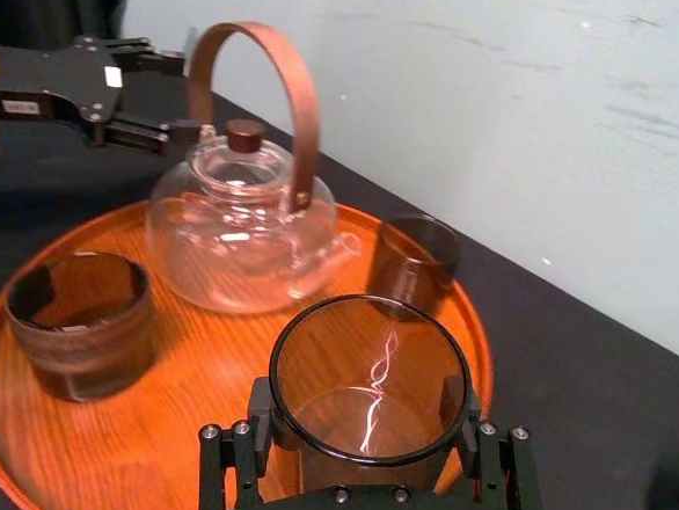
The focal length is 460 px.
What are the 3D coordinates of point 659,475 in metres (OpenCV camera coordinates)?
(0.198, 0.137, 0.277)

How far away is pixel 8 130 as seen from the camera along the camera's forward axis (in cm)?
53.9

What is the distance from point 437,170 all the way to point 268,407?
15.52 inches

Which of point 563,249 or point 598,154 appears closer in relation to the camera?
point 598,154

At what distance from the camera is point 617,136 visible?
0.369 m

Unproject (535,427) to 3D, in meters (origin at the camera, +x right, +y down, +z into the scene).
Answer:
(0.128, 0.113, 0.295)

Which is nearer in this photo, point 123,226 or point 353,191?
point 123,226

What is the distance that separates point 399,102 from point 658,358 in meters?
0.352

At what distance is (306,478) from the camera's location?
0.157 metres

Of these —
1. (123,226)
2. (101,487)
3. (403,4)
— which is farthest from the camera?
(403,4)

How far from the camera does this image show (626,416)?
12.28 inches

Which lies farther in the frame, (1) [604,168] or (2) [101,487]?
(1) [604,168]

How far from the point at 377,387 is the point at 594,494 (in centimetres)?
16.6

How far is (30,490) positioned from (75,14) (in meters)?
0.933

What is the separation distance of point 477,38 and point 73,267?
38.8 centimetres

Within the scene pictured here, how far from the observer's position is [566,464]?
0.275m

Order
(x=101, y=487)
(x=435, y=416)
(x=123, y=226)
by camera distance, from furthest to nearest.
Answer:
1. (x=123, y=226)
2. (x=101, y=487)
3. (x=435, y=416)

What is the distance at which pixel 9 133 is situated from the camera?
1.741 ft

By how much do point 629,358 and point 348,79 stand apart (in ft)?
1.368

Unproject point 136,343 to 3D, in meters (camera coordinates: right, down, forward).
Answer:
(-0.113, 0.049, 0.254)

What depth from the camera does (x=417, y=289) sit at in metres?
0.340

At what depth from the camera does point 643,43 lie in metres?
0.336

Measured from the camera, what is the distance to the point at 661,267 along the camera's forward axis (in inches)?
14.82
